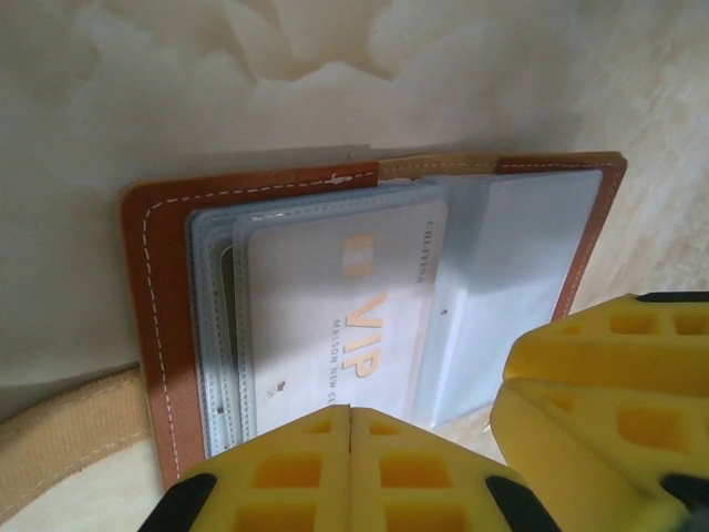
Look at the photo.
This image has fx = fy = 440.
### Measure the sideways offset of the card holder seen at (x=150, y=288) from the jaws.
Left 0.039m.

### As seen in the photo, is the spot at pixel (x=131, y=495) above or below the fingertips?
Below.

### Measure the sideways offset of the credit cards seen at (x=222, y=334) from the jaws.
Left 0.028m.

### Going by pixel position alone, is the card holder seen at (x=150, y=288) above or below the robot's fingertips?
Above.

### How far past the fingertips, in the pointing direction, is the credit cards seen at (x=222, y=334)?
0.010m.

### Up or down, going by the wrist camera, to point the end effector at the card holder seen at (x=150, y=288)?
Up.

